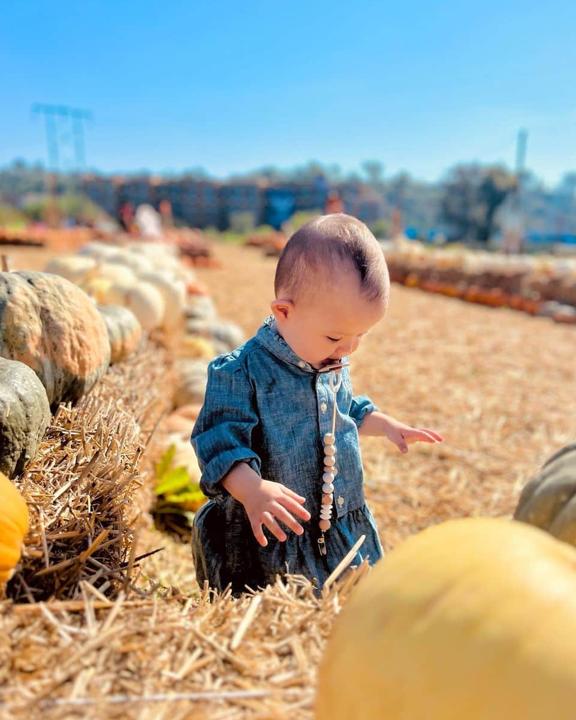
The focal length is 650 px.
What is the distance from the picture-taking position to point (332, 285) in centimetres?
199

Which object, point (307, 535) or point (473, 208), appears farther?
point (473, 208)

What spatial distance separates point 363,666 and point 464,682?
15 cm

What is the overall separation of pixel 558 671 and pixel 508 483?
3.74 meters

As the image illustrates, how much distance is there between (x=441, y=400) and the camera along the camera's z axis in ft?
20.8

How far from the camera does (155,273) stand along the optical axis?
662cm

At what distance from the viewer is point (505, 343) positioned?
9696 millimetres

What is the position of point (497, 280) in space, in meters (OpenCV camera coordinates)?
(5.06, -1.91, 15.63)

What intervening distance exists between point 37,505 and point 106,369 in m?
1.47

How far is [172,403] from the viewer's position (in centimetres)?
531

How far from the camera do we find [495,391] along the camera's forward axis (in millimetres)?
6786

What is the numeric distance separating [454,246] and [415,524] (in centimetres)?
3491

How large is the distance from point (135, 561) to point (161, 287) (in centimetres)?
464

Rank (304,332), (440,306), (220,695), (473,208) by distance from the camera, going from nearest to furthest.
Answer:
(220,695)
(304,332)
(440,306)
(473,208)

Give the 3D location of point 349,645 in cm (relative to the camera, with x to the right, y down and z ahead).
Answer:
(10, 45, 101)

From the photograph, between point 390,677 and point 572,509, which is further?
point 572,509

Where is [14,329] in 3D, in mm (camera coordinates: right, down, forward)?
(-1114, -124, 2649)

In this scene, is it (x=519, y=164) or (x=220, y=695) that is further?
(x=519, y=164)

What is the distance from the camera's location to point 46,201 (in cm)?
6912

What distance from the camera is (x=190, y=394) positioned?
208 inches

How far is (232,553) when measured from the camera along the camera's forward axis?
2299 mm

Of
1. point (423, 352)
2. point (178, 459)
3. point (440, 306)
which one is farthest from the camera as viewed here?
point (440, 306)

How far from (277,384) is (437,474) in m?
2.67
